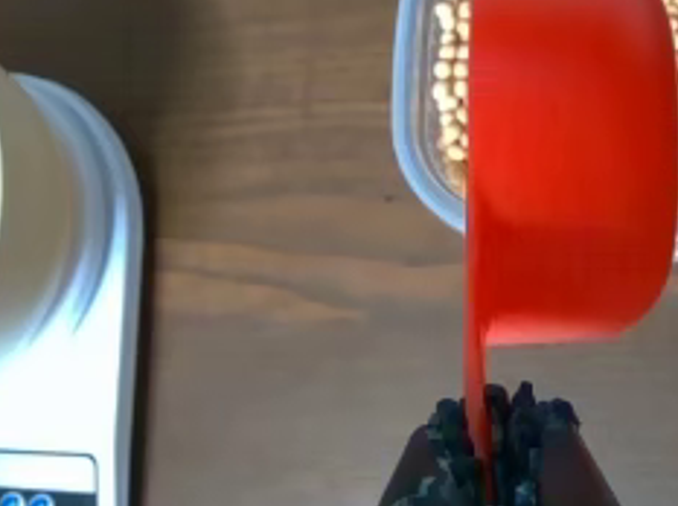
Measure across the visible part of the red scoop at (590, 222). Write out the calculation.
Real span ≈ 2.2 cm
Endpoints: (469, 220), (673, 224)
Apparent span = sqrt((673 - 469)^2 + (224 - 220)^2) = 204 px
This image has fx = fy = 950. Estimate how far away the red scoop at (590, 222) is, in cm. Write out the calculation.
Depth = focal length * real span / apparent span = 950 * 2.2 / 204 = 10.2 cm
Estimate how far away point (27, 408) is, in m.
0.386
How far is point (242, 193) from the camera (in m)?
0.404
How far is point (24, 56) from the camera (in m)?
0.448
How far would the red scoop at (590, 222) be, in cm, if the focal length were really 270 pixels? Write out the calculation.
Depth = focal length * real span / apparent span = 270 * 2.2 / 204 = 2.9 cm
